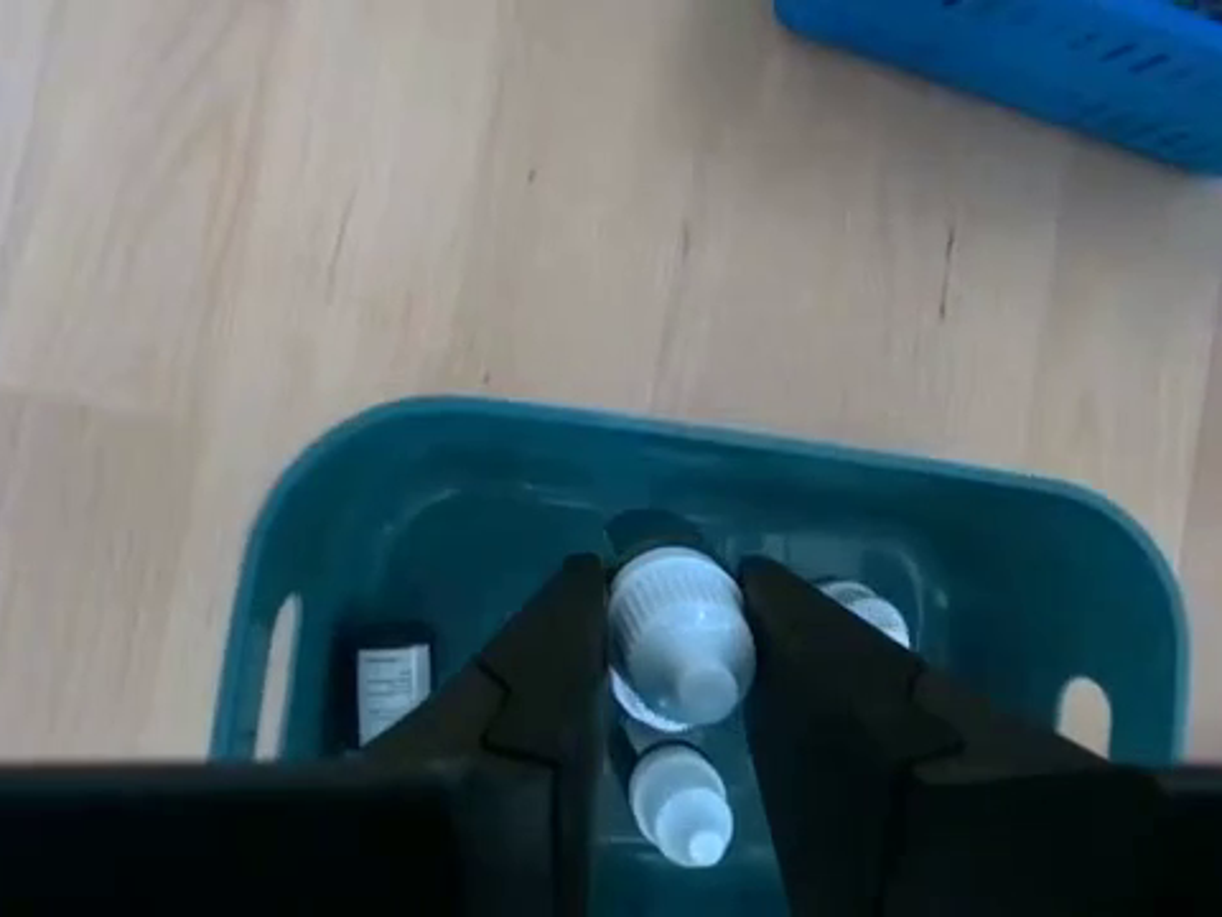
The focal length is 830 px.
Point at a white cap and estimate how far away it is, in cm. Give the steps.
Location: (681, 793)
Edges: (662, 748), (701, 866)
Apparent size = √((701 − 662)² + (866 − 748)²) = 124 px
Physical size ≈ 2.2 cm
Distance from the camera = focal length × physical size ÷ apparent size = 830 × 2.2 ÷ 124 = 14.7 cm
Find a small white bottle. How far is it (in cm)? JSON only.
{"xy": [686, 650], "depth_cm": 8.5}
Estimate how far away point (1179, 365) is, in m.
0.208
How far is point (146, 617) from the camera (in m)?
0.174
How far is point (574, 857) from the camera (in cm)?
7.2
